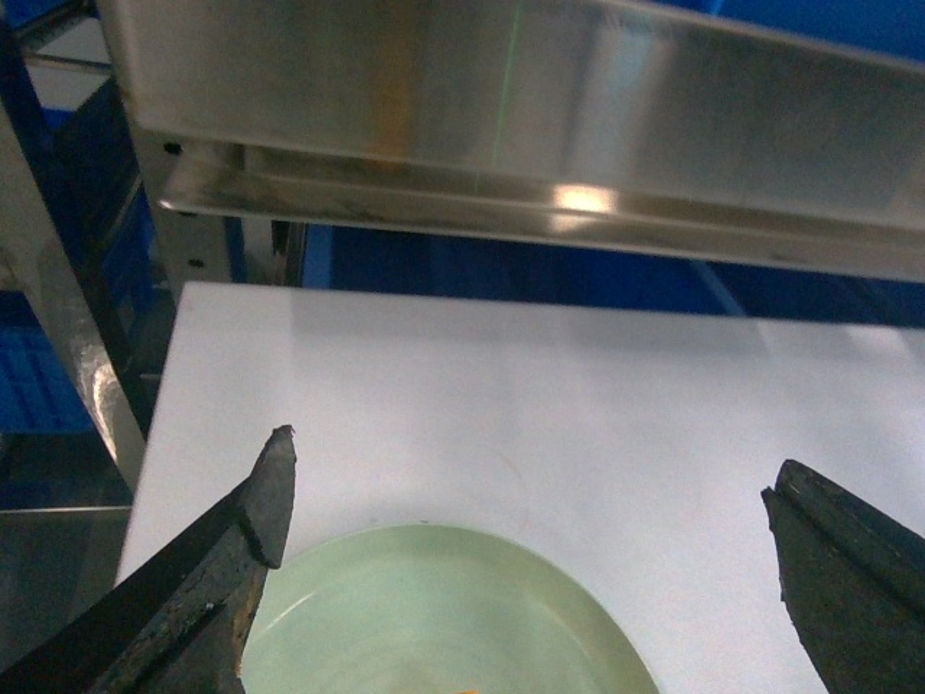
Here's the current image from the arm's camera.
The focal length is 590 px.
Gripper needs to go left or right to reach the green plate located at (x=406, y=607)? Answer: left
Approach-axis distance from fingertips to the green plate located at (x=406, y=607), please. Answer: 7.1 centimeters
